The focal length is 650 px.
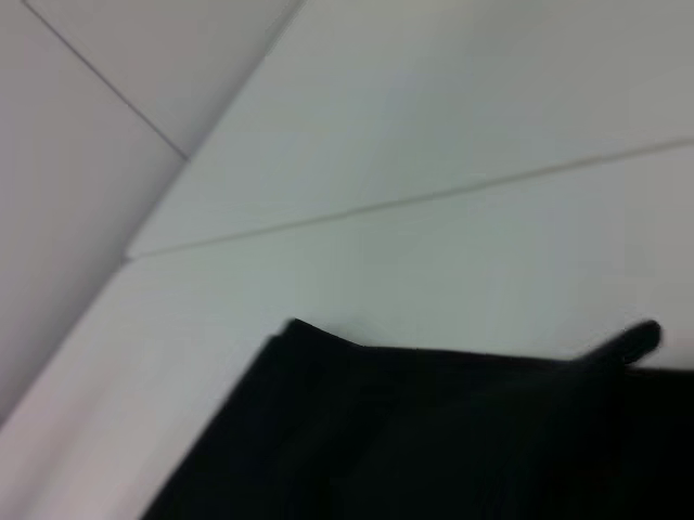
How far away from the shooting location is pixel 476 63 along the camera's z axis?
0.54m

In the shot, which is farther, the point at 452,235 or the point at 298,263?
the point at 298,263

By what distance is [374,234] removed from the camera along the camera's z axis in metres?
0.47

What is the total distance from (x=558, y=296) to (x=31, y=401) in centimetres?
56.8

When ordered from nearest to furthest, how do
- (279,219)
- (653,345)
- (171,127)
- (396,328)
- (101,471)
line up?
(653,345) < (396,328) < (101,471) < (279,219) < (171,127)

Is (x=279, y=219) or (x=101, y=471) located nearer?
(x=101, y=471)

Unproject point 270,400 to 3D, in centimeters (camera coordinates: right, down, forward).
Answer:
(-4.9, 8.2, 38.9)

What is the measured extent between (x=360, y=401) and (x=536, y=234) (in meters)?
0.13

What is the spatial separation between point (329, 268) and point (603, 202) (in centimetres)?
20.2

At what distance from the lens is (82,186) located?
80.7cm

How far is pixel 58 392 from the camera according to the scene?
25.49 inches

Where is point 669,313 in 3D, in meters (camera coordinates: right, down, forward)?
(0.134, 0.022, 0.282)

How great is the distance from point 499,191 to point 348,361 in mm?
143

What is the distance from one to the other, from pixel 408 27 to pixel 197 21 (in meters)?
0.36

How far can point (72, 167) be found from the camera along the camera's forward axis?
798 millimetres

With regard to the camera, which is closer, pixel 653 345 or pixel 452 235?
pixel 653 345

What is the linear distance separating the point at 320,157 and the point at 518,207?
0.27m

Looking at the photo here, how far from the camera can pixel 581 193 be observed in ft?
1.20

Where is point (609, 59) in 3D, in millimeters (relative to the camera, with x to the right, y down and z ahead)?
(166, -132, 430)

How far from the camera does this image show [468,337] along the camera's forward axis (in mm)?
346

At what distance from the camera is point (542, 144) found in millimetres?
416

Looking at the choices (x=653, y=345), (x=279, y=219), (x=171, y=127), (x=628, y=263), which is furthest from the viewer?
(x=171, y=127)

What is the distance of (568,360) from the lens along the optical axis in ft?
0.97
